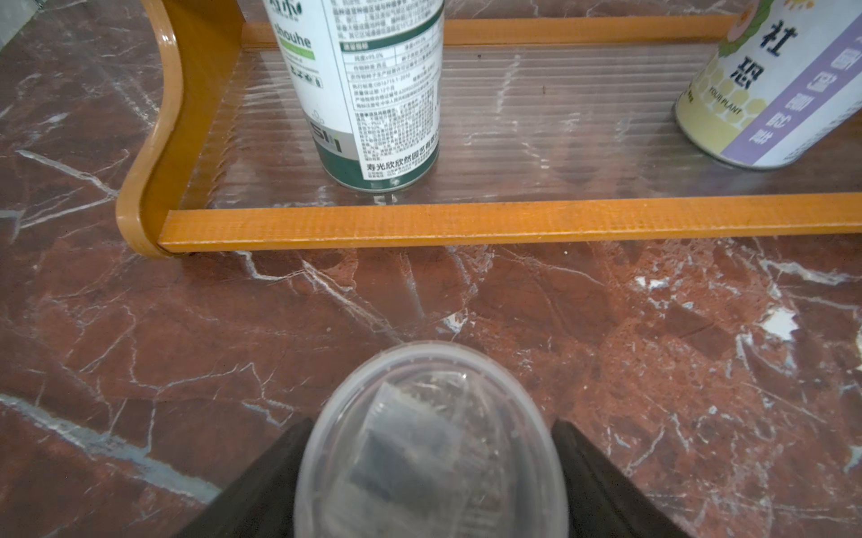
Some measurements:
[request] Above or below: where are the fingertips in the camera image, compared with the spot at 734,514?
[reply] above
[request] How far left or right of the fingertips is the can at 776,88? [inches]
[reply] 7 in to the right
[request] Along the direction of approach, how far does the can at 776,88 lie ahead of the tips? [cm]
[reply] 11 cm
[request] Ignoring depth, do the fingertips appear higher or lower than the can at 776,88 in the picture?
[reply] lower
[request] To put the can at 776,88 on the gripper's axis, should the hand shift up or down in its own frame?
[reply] up
